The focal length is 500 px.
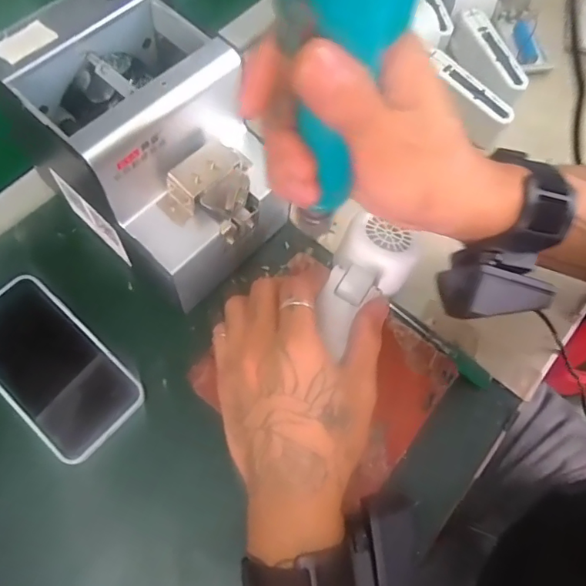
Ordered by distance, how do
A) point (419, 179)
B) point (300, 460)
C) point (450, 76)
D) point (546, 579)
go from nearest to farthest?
1. point (419, 179)
2. point (300, 460)
3. point (546, 579)
4. point (450, 76)

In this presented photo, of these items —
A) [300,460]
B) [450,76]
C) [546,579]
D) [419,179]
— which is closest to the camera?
[419,179]

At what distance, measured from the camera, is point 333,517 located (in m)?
0.268

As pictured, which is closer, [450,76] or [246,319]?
[246,319]

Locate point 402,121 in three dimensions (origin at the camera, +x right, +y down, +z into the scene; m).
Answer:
(0.045, -0.071, 0.208)

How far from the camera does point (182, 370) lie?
1.235 ft

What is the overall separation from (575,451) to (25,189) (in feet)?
1.908

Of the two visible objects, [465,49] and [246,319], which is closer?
[246,319]

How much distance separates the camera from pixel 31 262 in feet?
1.281

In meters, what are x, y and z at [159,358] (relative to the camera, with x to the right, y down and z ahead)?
(-0.103, 0.051, 0.376)

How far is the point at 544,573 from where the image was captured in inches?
14.34

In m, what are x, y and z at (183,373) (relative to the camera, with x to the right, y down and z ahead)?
(-0.084, 0.062, 0.376)

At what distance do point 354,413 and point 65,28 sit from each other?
0.986 ft

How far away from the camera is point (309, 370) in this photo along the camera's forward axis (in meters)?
0.275

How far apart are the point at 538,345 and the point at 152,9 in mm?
380

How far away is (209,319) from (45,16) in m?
0.235

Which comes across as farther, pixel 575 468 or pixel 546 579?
pixel 575 468

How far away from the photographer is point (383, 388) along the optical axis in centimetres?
34.5

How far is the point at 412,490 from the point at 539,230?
19.4cm

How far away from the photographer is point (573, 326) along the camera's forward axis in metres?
0.411

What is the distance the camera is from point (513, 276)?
0.935 feet

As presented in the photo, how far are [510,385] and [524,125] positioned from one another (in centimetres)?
26.0

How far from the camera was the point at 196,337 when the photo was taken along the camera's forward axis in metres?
0.386
